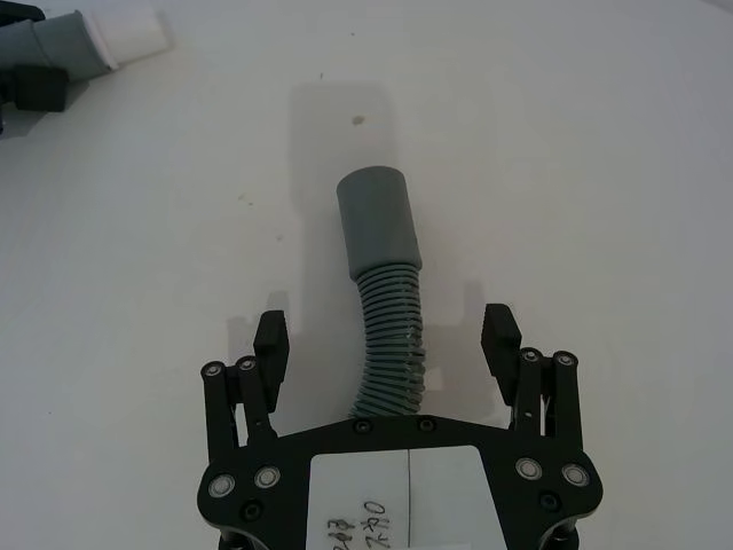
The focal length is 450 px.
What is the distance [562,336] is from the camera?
0.159m

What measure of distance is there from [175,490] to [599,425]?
0.142m

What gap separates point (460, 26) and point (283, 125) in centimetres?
8.6

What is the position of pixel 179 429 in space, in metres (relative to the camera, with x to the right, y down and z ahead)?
(-0.063, 0.051, 0.149)

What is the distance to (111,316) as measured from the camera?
156 millimetres

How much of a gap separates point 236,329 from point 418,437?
7.7cm

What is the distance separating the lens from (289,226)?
0.165 meters

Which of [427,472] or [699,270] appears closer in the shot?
[427,472]

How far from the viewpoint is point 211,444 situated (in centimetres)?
12.6

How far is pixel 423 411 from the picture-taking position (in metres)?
0.152

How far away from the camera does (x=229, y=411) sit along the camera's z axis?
0.135 meters

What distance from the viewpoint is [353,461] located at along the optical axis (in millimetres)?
105

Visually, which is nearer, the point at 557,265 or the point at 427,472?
the point at 427,472

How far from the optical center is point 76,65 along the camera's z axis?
6.55 inches

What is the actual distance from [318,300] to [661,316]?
0.124 m

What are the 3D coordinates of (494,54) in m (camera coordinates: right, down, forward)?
(0.052, -0.091, 0.184)

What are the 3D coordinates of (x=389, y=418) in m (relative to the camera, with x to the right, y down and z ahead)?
(0.005, 0.037, 0.116)

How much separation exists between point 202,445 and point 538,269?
0.132 m

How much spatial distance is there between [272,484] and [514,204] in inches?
4.98

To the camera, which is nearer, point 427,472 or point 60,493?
point 427,472

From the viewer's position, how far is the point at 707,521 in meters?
0.147
